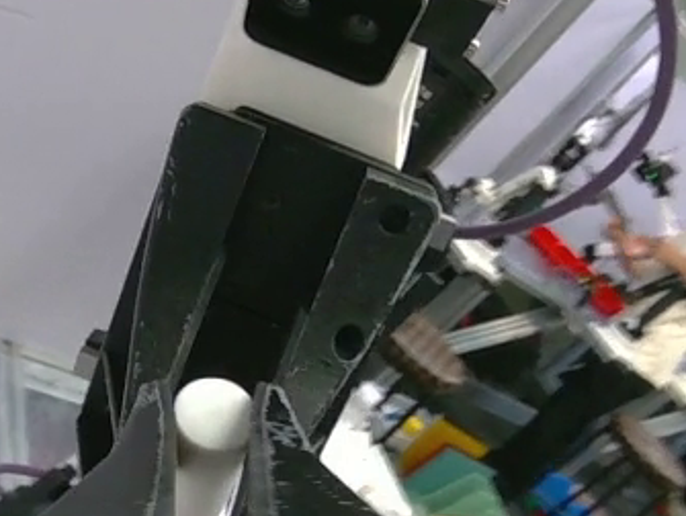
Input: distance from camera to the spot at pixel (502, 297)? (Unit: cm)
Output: Close to 326.3 centimeters.
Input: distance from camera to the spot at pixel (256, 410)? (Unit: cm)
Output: Close to 12.5 centimeters.
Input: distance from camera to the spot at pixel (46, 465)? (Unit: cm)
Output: Close to 68.8 centimeters.
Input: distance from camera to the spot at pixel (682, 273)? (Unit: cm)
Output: Close to 308.9 centimeters.
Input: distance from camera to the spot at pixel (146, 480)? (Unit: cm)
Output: Close to 9.4 centimeters.
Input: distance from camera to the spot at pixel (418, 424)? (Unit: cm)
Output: Close to 294.5 centimeters.
